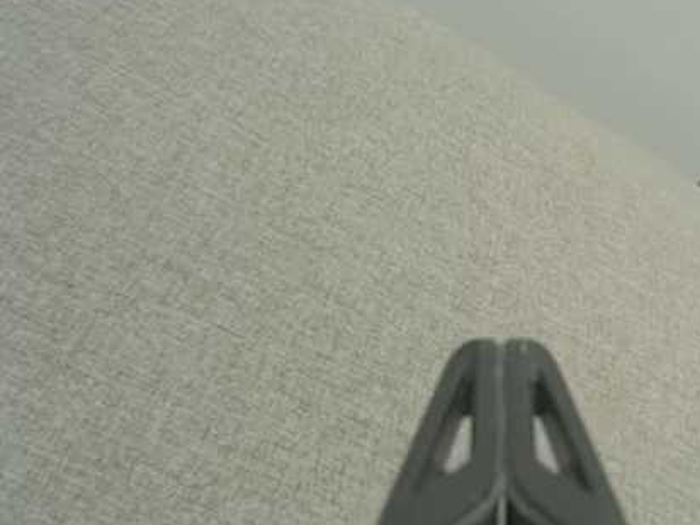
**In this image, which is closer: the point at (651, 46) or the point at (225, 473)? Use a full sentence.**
Of the two, the point at (651, 46) and the point at (225, 473), the one nearest the camera is the point at (225, 473).

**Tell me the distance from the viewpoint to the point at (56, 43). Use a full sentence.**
From where the picture was taken, the point at (56, 43) is about 26.8 cm away.

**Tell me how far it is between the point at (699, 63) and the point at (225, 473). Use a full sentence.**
The point at (225, 473) lies at a distance from the point at (699, 63) of about 65.4 cm.

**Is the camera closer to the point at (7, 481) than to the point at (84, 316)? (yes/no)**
Yes.

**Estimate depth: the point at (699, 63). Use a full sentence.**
From the lens, the point at (699, 63) is about 70.2 cm away.

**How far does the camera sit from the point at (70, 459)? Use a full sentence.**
The point at (70, 459) lies at roughly 17.5 cm from the camera.

